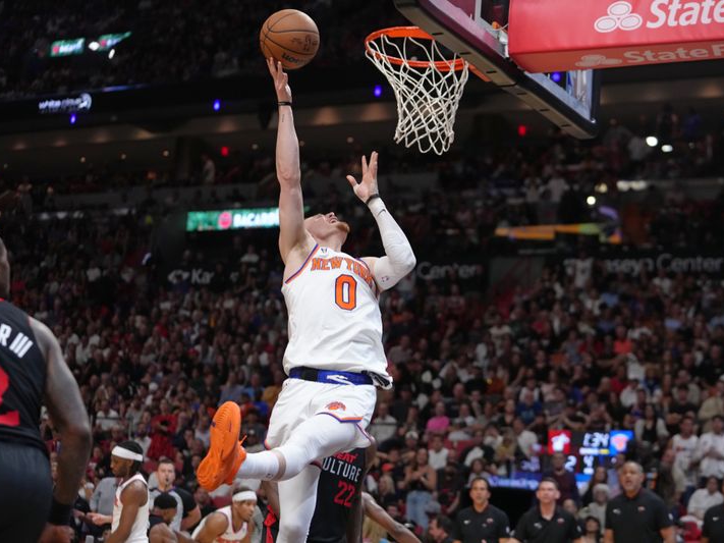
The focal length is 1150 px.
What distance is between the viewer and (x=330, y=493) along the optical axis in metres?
6.30

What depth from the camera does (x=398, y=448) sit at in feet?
50.4

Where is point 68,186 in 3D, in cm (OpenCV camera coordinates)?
(-754, -217, 2978)

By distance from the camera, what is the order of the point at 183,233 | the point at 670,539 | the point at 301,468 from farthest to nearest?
the point at 183,233
the point at 670,539
the point at 301,468

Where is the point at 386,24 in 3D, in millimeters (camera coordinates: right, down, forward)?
(535, -5390, 25245)

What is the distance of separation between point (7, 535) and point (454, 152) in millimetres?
23003

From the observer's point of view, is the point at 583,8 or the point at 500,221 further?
the point at 500,221

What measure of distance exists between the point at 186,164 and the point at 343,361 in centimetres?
2522

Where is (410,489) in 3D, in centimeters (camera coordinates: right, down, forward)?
(60, 268, 1421)

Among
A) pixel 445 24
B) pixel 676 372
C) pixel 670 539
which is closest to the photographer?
pixel 445 24

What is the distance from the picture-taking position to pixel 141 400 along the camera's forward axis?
19.5 metres

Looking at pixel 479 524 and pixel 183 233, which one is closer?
pixel 479 524

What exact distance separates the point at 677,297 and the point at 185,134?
16.1 meters

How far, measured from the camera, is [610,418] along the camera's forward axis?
15.0m

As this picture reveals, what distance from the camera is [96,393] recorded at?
20.0 m

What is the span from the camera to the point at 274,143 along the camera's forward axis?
29.6 metres

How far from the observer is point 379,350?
252 inches

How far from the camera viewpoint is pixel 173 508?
927cm

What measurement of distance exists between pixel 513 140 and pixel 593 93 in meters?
18.5

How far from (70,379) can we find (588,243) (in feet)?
56.8

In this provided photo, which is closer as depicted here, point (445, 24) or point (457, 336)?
point (445, 24)

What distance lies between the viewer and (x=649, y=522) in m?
10.6

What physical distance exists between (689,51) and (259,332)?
14375 millimetres
